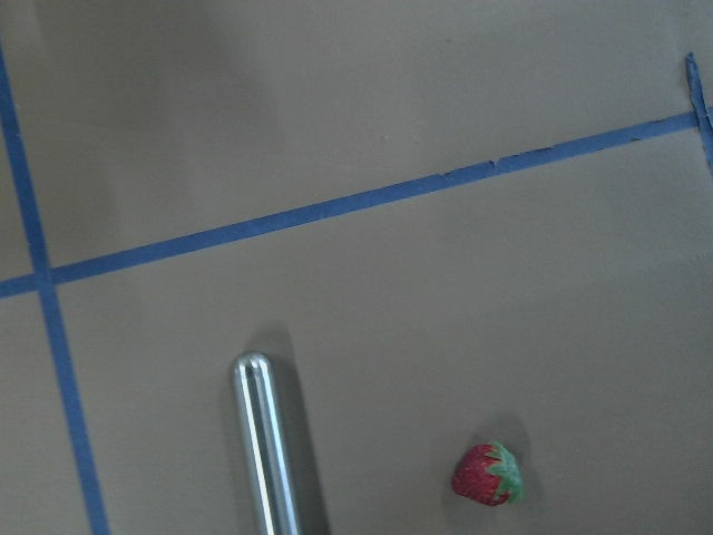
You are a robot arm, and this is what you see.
The spot at (595, 509) has a depth from the camera of 29.9 centimeters.
Measured from the camera, the spot at (507, 99) is 30.8 centimeters away.
Relative to the camera, the spot at (423, 62) sits at a depth of 30.6 centimeters.
The spot at (599, 182) sits 30.8 centimeters from the camera.
The spot at (302, 336) is at a depth of 29.5 centimeters.
The spot at (439, 470) sits 29.5 centimeters from the camera.
The depth of the spot at (607, 137) is 30.9 centimeters.
